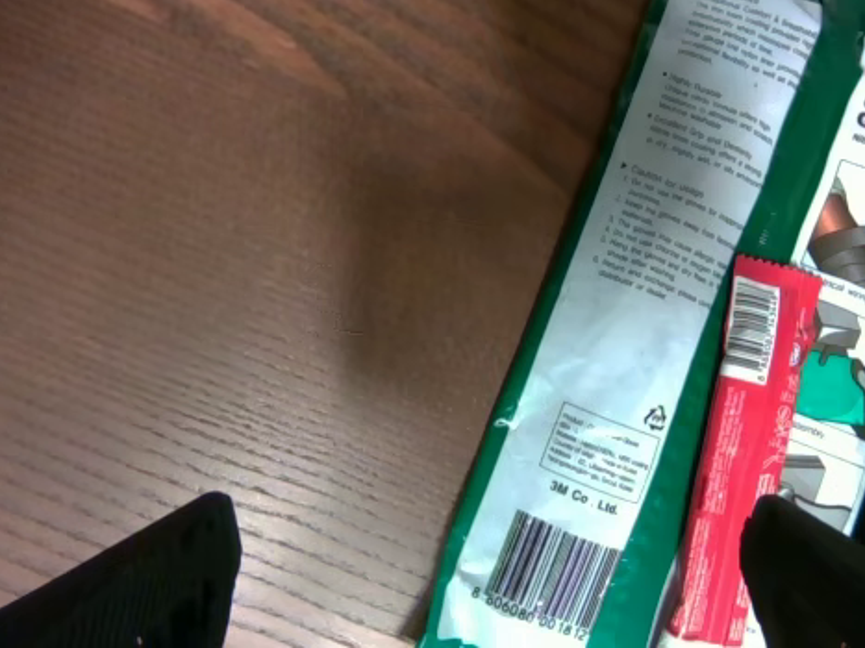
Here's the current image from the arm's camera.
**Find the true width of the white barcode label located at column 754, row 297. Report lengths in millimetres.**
15 millimetres

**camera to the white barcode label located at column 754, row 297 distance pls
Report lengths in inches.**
7.7 inches

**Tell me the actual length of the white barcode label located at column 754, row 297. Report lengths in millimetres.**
32 millimetres

